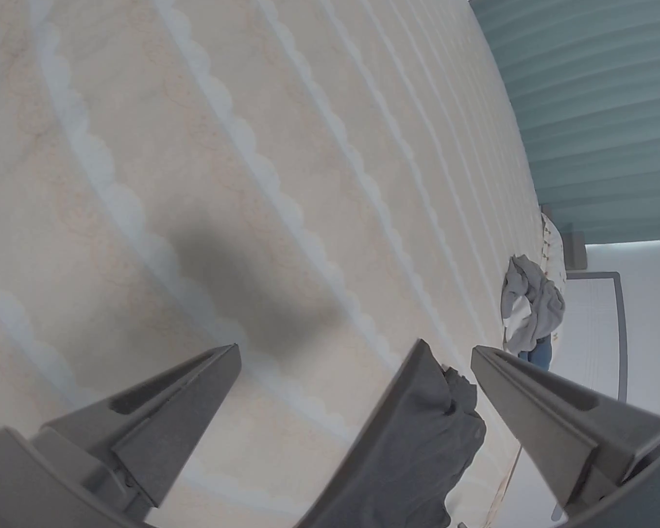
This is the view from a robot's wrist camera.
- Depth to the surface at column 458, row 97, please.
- Close to 350 millimeters.
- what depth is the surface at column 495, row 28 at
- About 764 millimeters.
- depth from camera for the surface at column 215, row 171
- Somewhere near 129 millimeters.
